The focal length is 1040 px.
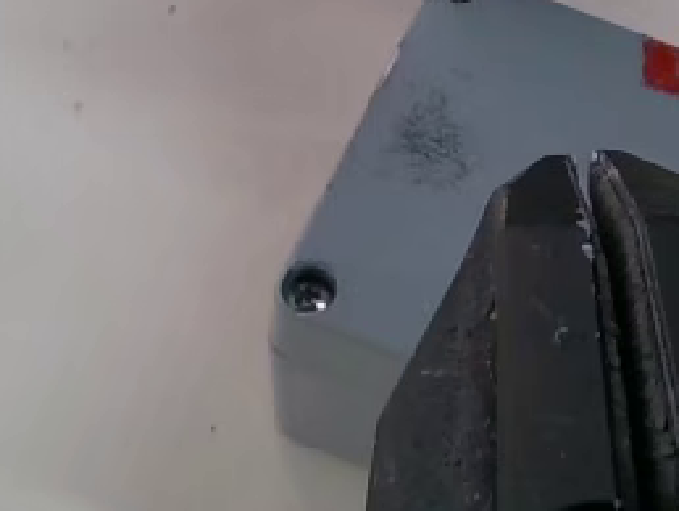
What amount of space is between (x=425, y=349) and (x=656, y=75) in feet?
0.36

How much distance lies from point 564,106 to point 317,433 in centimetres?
7.1

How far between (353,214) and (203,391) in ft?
0.19

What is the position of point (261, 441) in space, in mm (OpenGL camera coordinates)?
(-13, -33, -195)

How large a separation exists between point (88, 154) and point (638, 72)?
0.373ft

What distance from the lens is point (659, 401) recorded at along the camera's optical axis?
0.208ft

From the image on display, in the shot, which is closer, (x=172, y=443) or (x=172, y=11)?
(x=172, y=443)

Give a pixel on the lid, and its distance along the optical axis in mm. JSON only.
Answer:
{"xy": [596, 104], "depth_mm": 165}

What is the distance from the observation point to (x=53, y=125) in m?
0.22

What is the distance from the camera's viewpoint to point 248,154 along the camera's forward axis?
0.727 ft

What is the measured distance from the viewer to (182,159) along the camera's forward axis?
0.721ft

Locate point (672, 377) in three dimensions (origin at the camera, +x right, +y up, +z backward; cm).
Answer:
(2.0, -0.8, -6.3)

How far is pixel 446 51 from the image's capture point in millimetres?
168

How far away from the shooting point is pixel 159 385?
0.20m

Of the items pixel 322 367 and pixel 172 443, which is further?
pixel 172 443

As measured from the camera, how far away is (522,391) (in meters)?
0.07

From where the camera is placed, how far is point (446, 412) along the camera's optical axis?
0.07 metres
